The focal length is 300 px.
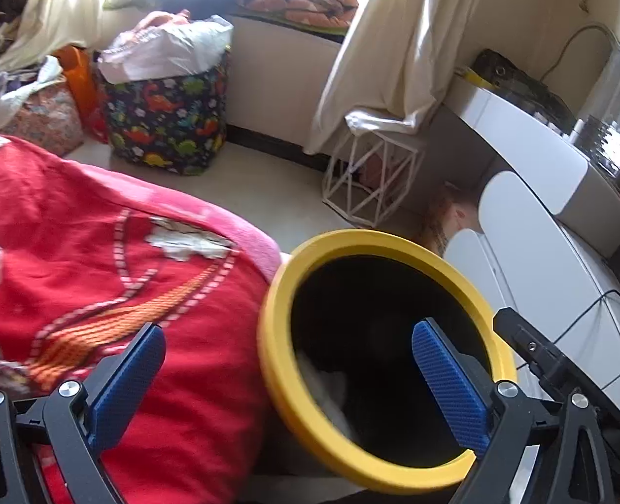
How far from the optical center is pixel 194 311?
0.711ft

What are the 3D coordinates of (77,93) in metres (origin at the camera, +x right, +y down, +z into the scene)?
(-1.076, -0.746, 0.964)

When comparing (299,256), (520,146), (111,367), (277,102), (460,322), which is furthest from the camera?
(277,102)

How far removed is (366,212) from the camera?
52.10 inches

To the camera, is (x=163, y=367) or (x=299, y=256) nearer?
(x=163, y=367)

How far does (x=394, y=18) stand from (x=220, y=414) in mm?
1261

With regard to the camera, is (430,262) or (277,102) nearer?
(430,262)

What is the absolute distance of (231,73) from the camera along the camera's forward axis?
1177 mm

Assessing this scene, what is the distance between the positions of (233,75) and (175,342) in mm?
1339

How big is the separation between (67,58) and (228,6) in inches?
31.26

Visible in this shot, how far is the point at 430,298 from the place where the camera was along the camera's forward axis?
353 millimetres

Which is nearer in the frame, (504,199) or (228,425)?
(228,425)

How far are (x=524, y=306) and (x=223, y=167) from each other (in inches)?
48.23

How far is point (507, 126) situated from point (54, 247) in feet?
3.116

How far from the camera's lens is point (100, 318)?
0.578 ft

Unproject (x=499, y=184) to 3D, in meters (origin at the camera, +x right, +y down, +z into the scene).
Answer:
(0.488, -0.166, 0.656)

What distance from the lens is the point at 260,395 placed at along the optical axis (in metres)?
0.226

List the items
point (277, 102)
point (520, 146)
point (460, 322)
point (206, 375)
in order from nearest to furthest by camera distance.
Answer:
point (206, 375)
point (460, 322)
point (520, 146)
point (277, 102)

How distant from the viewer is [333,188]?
1.246 metres

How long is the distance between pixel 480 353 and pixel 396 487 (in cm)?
20.5

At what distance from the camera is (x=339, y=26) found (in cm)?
102.1

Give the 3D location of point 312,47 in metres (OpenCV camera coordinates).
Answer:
(0.027, -0.875, 1.093)

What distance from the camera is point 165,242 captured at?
250mm
